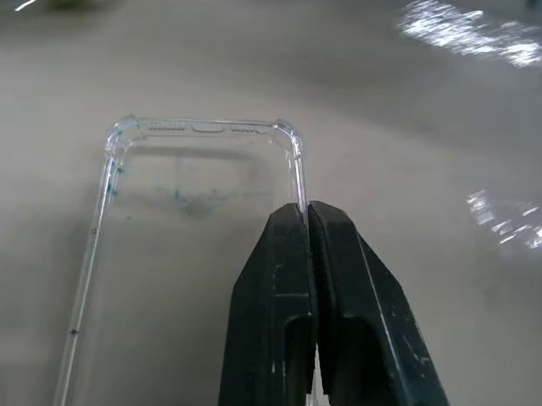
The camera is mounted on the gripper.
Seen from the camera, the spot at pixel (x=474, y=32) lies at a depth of 0.204 metres.
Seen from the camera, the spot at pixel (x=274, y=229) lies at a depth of 0.078 metres.
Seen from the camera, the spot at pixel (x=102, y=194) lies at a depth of 0.118 metres.
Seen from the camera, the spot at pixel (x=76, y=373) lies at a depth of 0.093 metres.
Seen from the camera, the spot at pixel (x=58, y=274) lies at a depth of 0.105 metres.
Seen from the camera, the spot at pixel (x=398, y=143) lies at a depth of 0.147 metres.
